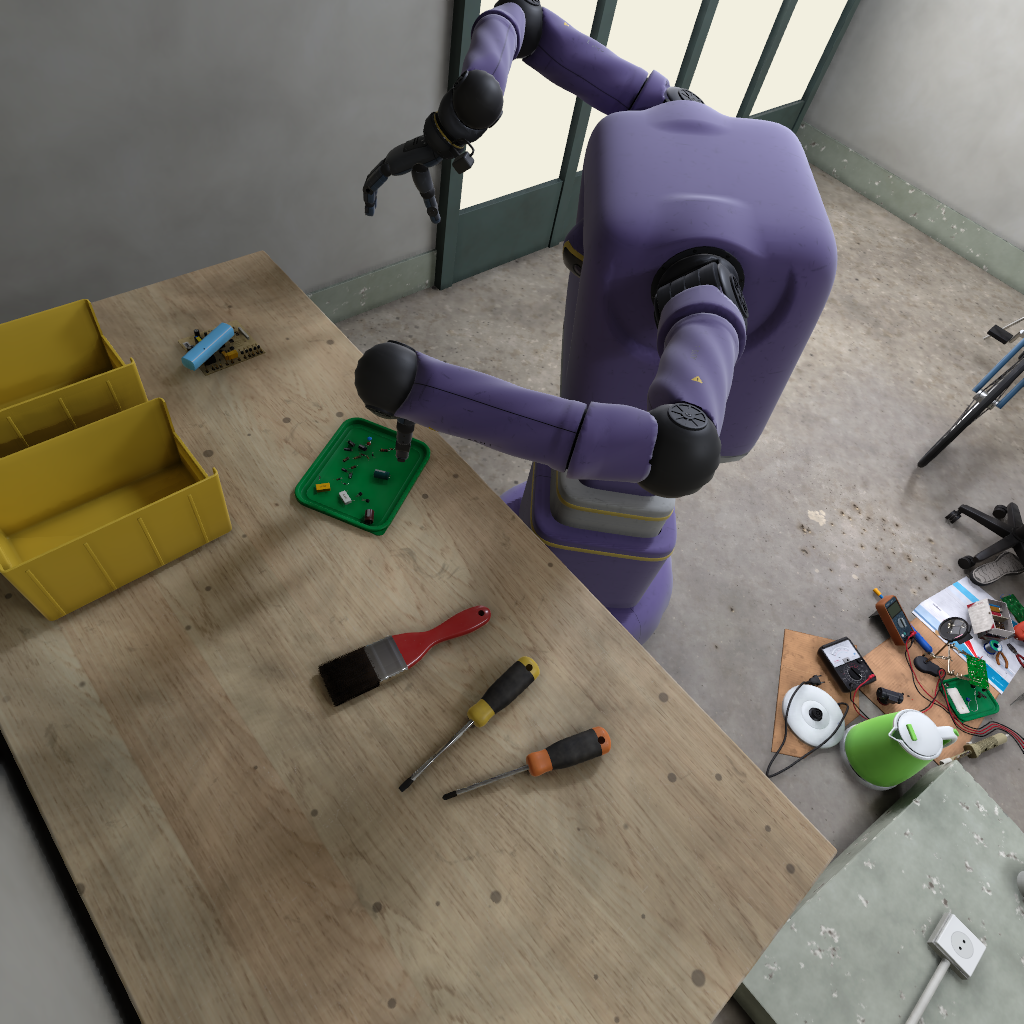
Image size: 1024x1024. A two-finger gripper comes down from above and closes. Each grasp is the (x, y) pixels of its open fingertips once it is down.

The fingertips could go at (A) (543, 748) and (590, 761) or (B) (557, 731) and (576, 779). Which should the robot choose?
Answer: B

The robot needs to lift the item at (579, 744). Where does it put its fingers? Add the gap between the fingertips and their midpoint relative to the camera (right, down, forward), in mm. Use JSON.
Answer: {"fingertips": [[519, 750], [533, 789]], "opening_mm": 46, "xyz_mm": [16, 297, 780]}

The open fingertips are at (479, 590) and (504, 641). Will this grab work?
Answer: No

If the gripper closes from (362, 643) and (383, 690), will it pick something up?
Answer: Yes

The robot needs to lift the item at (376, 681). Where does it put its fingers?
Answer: [[400, 623], [425, 671]]

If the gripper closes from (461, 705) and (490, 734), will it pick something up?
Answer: Yes

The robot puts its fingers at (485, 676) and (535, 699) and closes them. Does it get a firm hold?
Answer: Yes

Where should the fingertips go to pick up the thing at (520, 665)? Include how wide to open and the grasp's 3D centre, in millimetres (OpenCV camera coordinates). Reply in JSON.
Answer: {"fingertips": [[470, 702], [491, 728]], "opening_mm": 40, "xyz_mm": [-38, 242, 807]}

